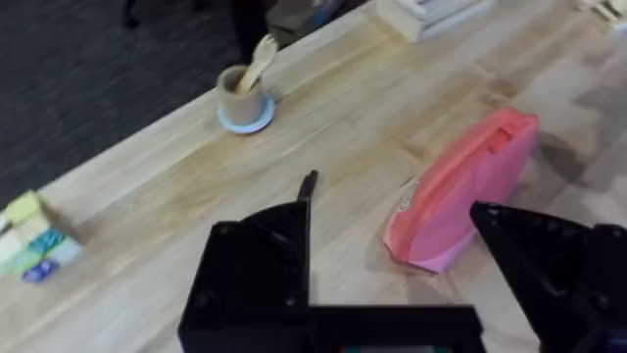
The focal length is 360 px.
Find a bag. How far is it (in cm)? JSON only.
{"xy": [460, 191], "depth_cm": 36.4}
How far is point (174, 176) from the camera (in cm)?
48.9
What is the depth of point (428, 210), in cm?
34.9
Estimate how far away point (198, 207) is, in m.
0.46
